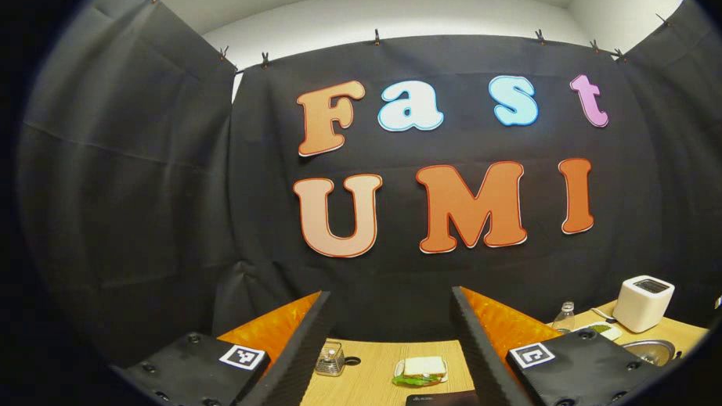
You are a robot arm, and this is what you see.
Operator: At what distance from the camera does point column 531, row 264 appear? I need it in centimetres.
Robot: 66.0 centimetres
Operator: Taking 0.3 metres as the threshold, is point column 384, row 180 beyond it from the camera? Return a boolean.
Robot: True
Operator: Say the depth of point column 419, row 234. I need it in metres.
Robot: 0.736 metres
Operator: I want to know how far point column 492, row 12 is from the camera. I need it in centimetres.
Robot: 121.2 centimetres
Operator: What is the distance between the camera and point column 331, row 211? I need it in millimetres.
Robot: 805 millimetres
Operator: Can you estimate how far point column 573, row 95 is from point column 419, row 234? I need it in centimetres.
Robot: 87.6 centimetres
